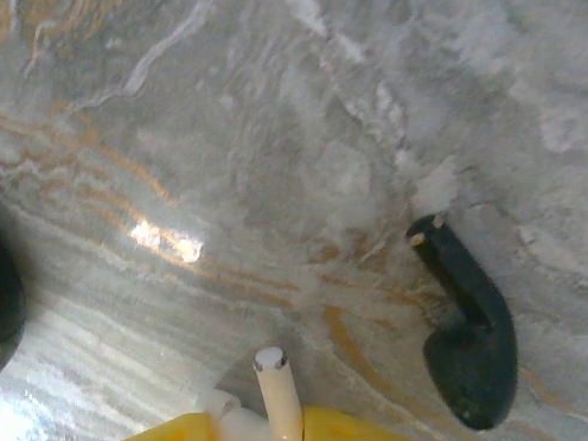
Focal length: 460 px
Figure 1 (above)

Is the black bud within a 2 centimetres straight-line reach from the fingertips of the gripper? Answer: no
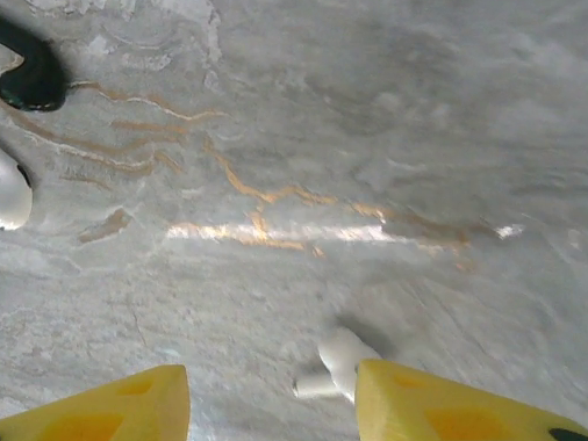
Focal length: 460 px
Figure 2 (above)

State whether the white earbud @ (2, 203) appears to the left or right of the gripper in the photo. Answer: left
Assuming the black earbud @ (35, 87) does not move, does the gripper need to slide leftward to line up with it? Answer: yes
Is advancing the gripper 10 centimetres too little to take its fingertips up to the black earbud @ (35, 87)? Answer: no
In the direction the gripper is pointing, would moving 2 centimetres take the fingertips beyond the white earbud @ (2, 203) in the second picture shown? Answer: no
